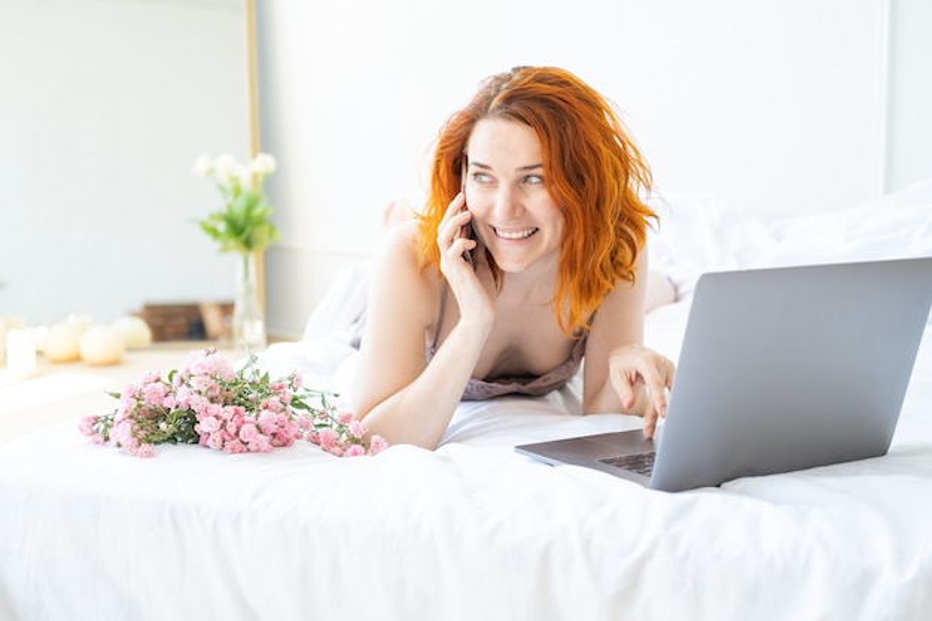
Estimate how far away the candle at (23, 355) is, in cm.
434.0
